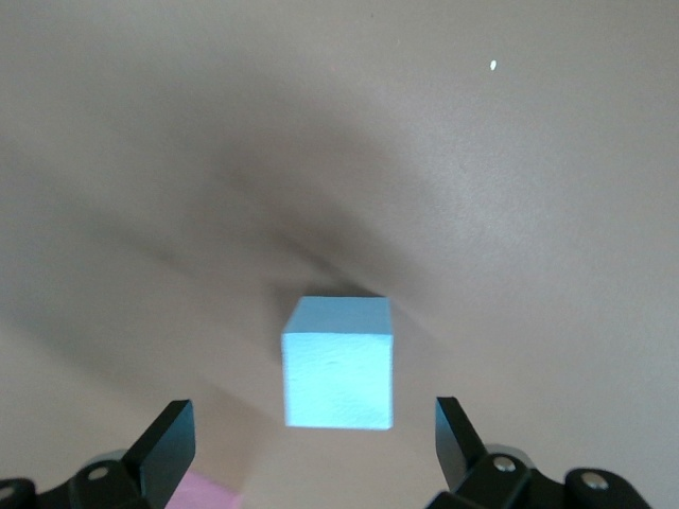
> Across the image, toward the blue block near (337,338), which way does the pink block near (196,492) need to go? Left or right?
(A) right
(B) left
(A) right
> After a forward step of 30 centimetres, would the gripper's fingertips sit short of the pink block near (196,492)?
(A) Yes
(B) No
(B) No
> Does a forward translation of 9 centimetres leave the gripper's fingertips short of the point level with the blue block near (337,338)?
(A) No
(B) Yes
(A) No
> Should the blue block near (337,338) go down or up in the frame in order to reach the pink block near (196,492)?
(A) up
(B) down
(B) down
